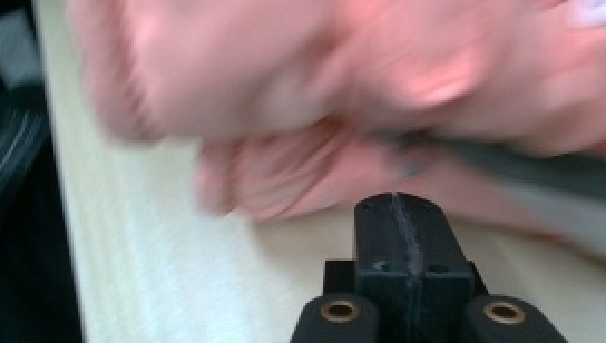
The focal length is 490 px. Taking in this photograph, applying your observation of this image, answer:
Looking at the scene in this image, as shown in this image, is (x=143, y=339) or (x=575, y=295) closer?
(x=575, y=295)

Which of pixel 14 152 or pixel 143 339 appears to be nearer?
pixel 143 339

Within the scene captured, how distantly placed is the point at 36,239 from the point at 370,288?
0.25 metres

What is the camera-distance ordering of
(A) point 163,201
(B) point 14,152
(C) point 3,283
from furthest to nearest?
(B) point 14,152 > (C) point 3,283 > (A) point 163,201

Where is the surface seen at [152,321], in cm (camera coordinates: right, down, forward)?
(-4.6, 4.7, 15.3)

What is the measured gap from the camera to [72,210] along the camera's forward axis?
0.19m

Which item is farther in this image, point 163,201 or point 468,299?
point 163,201

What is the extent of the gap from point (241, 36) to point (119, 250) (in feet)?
0.33

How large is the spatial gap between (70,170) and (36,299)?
0.324 ft

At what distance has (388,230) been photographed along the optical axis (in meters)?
0.09

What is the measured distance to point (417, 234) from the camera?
8.3cm

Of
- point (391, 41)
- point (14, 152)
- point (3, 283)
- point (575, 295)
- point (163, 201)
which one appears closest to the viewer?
point (391, 41)

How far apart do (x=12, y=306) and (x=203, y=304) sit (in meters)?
0.16

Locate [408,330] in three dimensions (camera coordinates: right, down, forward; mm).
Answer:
(17, 25, 74)

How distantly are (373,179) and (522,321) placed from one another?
2.20 inches

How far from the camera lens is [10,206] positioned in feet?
0.90

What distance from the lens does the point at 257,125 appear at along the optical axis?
0.318 ft

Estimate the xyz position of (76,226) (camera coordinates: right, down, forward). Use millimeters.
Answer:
(-81, 20, 181)

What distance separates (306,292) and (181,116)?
0.232 feet

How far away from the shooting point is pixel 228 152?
0.373 feet

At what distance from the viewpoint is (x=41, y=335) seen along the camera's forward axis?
0.803 ft

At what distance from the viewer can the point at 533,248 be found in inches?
5.17

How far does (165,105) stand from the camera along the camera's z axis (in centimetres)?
9.4
